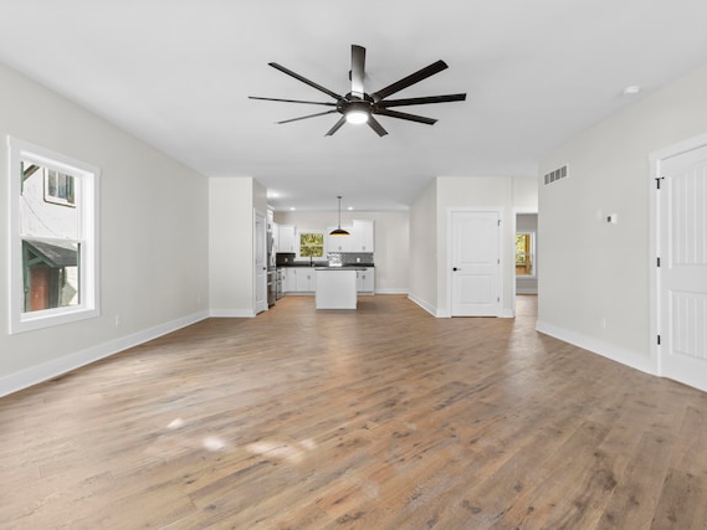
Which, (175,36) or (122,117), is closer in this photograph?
(175,36)

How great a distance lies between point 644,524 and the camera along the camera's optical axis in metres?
1.44

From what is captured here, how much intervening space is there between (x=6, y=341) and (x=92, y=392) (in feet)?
2.66

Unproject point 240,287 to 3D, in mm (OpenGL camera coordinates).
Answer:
(-2229, -444, -7075)

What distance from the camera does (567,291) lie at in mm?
4827

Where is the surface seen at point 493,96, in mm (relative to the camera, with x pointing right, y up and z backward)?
(1399, 1681, -3553)

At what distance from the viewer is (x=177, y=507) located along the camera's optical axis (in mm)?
1553

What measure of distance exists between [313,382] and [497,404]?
4.98ft

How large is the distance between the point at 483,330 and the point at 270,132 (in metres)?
4.24

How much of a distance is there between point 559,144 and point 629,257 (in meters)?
2.04

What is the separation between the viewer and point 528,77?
319 cm

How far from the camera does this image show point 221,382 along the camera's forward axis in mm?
3194

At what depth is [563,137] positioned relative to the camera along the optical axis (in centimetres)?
472

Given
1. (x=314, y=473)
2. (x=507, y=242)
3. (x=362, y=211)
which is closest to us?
(x=314, y=473)

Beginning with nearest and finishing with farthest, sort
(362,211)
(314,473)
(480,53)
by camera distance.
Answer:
(314,473), (480,53), (362,211)

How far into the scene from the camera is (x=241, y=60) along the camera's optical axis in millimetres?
2908

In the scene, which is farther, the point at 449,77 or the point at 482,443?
the point at 449,77

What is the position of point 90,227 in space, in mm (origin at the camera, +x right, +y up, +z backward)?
(-2890, 408, -3944)

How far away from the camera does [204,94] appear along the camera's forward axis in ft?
11.5

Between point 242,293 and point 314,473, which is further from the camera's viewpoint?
point 242,293

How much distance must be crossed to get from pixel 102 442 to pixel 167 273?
3753 mm

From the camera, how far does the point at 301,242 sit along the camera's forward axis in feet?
39.0

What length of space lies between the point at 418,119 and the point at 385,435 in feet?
8.39
